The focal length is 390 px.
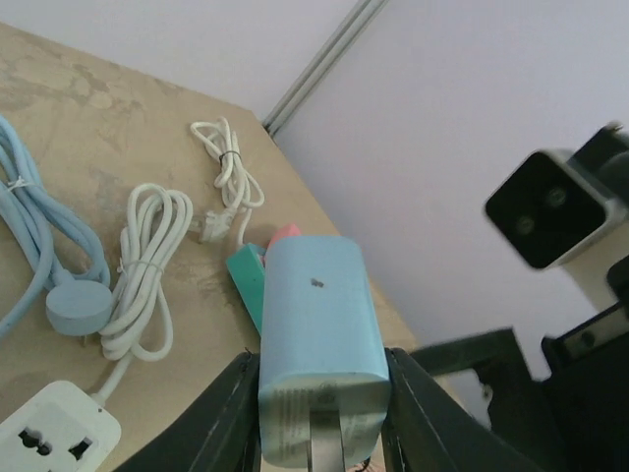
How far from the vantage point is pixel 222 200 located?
480 millimetres

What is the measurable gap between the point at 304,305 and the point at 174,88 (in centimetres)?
60.9

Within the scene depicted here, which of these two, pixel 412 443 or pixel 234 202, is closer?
pixel 412 443

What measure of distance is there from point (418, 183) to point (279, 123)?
0.320 metres

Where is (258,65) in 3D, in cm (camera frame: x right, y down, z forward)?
(-10.0, -30.2, 67.2)

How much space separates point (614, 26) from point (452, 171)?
27.8cm

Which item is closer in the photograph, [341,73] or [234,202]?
[234,202]

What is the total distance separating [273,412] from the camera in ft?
0.242

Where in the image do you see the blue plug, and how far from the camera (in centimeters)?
(319, 324), 7.8 centimeters

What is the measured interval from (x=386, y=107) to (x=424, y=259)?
0.277 m

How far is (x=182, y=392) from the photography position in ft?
0.922

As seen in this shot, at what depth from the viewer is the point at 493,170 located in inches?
23.58

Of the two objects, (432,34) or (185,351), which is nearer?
(185,351)

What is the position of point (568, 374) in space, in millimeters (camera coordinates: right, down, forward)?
(99, 54, 149)

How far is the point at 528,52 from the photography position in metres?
0.569

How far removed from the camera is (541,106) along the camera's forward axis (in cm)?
56.3

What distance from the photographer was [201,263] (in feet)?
1.264

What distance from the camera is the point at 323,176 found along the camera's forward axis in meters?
0.757
